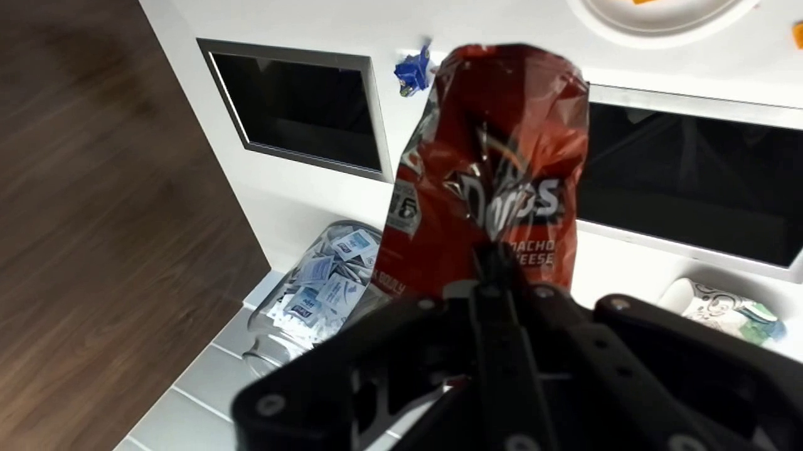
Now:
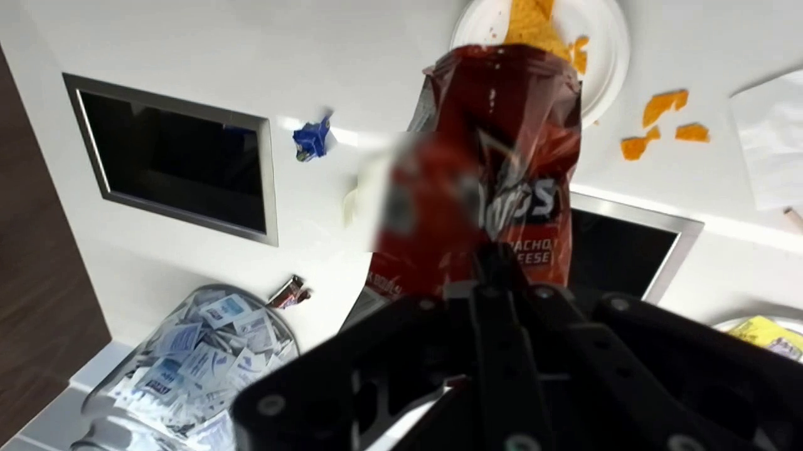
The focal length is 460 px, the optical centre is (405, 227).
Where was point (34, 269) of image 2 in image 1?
[204, 212]
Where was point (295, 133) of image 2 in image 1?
[396, 67]
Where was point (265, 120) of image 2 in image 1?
[367, 59]
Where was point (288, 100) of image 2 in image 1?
[388, 32]
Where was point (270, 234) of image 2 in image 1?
[385, 172]
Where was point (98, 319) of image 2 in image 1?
[258, 252]
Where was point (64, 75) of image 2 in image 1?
[197, 40]
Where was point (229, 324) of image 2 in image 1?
[357, 257]
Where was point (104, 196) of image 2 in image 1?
[245, 147]
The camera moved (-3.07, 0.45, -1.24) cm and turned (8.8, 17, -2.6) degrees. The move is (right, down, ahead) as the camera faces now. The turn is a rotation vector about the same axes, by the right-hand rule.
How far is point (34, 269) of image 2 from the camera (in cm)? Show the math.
In image 1: (204, 212)
Lens distortion: small
Corrected for the turn = (204, 212) rotated by (-8.8, -17, 2.6) degrees = (8, 273)
Shift in x = 8 - 34 = -26 px
Pixels from centre = 8 - 405 = -397 px
Depth = (focal length · move right - pixels from centre · move ahead) / shift = (460 · (-3.07) - (-397) · (-1.24)) / (-26) = (-1412.2 - 492.28) / (-26) = -1904.48 / (-26) = 73.2 cm
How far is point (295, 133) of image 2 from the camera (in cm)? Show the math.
In image 1: (396, 67)
Lens distortion: small
Corrected for the turn = (396, 67) rotated by (-8.8, -17, 2.6) degrees = (264, 134)
Shift in x = 264 - 295 = -31 px
Pixels from centre = 264 - 405 = -141 px
Depth = (focal length · move right - pixels from centre · move ahead) / shift = (460 · (-3.07) - (-141) · (-1.24)) / (-31) = (-1412.2 - 174.84) / (-31) = -1587.04 / (-31) = 51.2 cm
